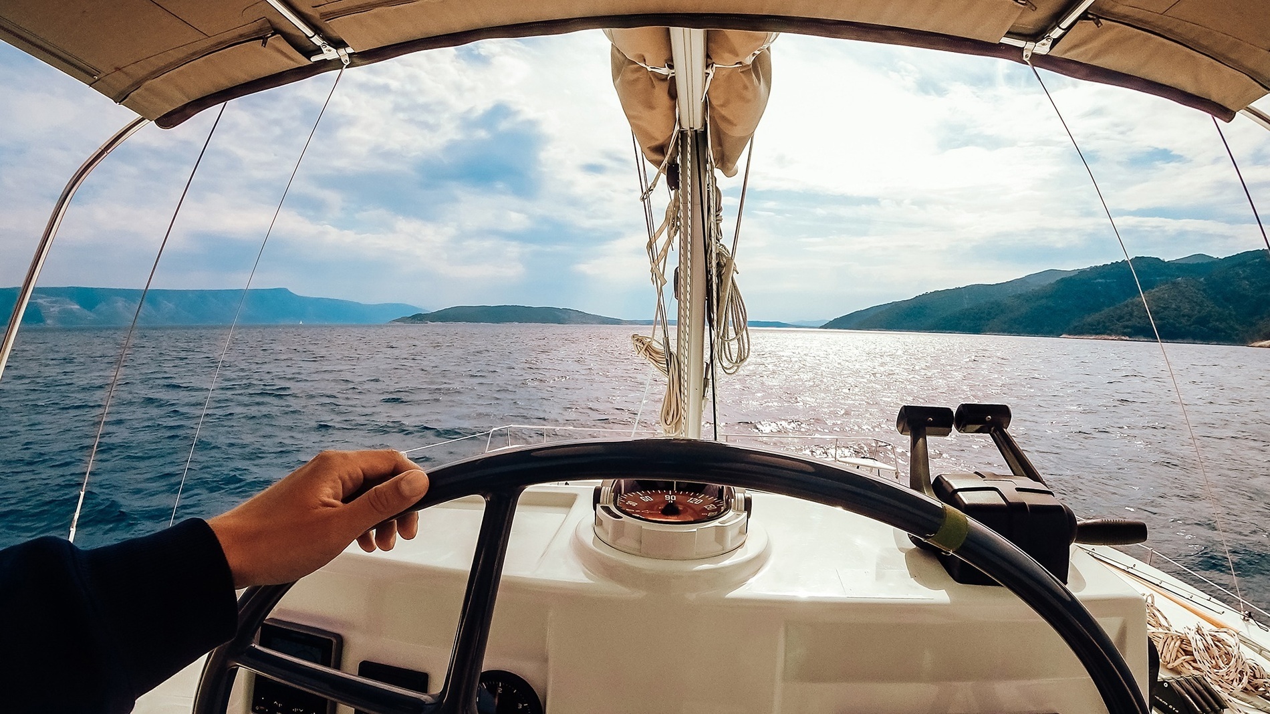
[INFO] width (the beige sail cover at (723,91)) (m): 0.53
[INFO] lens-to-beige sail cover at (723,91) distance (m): 2.46
